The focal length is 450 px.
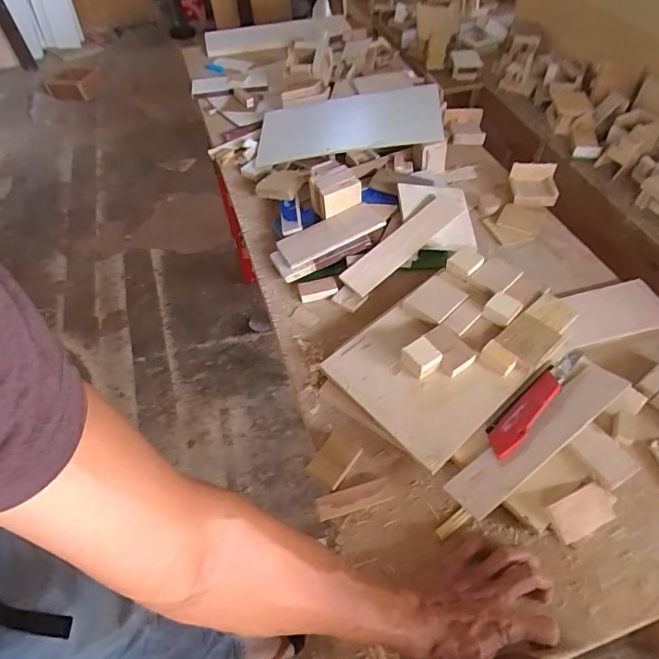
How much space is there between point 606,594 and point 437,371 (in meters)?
0.279

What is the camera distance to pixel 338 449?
53.3cm

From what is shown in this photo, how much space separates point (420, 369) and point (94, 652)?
0.623 m

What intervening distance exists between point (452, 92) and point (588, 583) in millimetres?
1022

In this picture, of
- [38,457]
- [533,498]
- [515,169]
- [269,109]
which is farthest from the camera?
[269,109]

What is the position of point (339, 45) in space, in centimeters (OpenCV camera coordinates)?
(2.7, -76.0, 119.3)

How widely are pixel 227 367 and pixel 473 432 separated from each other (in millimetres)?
1126

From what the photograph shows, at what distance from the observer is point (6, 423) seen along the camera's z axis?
0.191 metres

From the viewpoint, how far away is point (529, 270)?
0.696 metres

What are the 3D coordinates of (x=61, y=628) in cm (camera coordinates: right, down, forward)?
(-33.3, 37.1, 55.4)

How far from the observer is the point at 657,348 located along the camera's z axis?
0.615 m

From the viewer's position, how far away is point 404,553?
0.477 metres

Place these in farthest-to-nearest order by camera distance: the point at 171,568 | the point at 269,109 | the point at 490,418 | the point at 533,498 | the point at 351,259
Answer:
the point at 269,109 > the point at 351,259 > the point at 490,418 > the point at 533,498 > the point at 171,568

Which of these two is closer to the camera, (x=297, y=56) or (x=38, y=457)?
(x=38, y=457)

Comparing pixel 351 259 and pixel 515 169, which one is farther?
pixel 515 169

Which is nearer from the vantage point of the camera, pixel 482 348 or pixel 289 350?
pixel 482 348

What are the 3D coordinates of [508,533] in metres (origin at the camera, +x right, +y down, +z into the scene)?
(0.193, 0.220, 0.481)

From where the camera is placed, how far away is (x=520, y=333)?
1.886 ft

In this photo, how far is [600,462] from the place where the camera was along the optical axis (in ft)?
1.643

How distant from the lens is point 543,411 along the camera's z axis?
0.520m

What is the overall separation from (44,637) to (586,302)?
83.1 centimetres

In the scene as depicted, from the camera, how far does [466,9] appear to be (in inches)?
44.42

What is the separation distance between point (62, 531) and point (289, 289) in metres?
0.513
